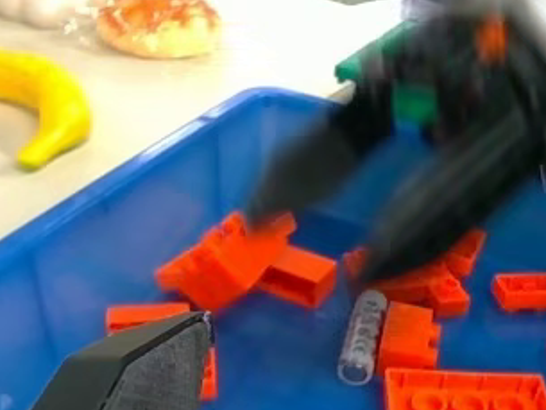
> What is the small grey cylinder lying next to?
An orange-red toy brick
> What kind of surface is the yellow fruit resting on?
A pale, cream-coloured tabletop
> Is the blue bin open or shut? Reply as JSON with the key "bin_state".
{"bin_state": "open"}
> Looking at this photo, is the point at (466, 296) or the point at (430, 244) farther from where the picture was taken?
The point at (466, 296)
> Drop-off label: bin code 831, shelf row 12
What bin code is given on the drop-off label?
831
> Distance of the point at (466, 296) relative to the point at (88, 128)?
0.265 m
